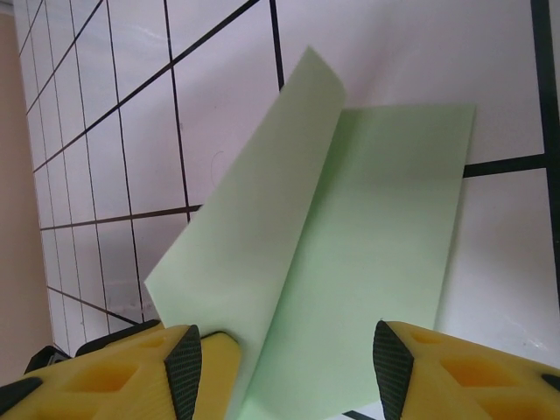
How far is the sheet at (367, 245) laterally from where the fingertips are?
3.3 centimetres to the right

How much reach is still needed along the approach axis to get level with the sheet at (367, 245)?
About 5.2 centimetres

